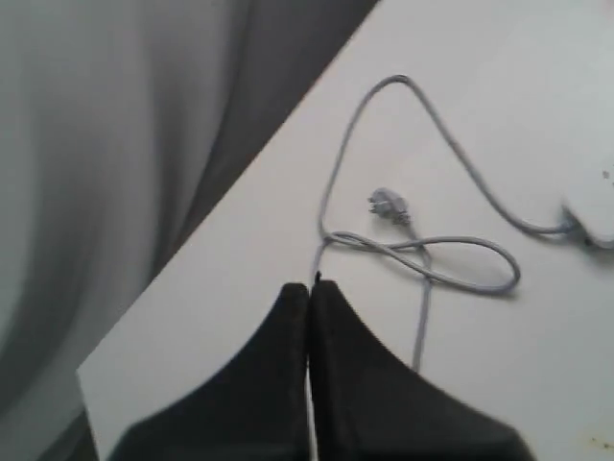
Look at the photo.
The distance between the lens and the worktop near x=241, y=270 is 69.8 cm.
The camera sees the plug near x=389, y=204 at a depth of 56.3 cm.
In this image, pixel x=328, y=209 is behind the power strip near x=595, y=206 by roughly 21.0 cm.
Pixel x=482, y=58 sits 59.7 cm from the camera.
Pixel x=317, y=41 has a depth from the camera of 107.2 cm.
